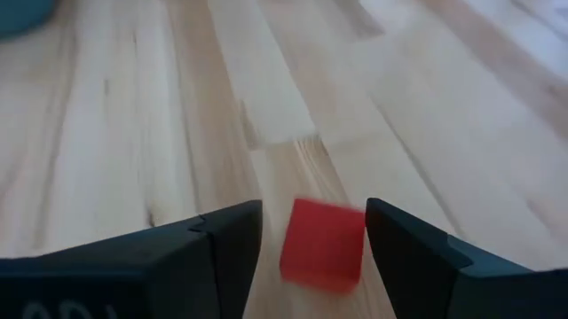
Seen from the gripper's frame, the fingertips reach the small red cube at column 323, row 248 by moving 0.2 inches right, 0.6 inches down and 0.1 inches back.
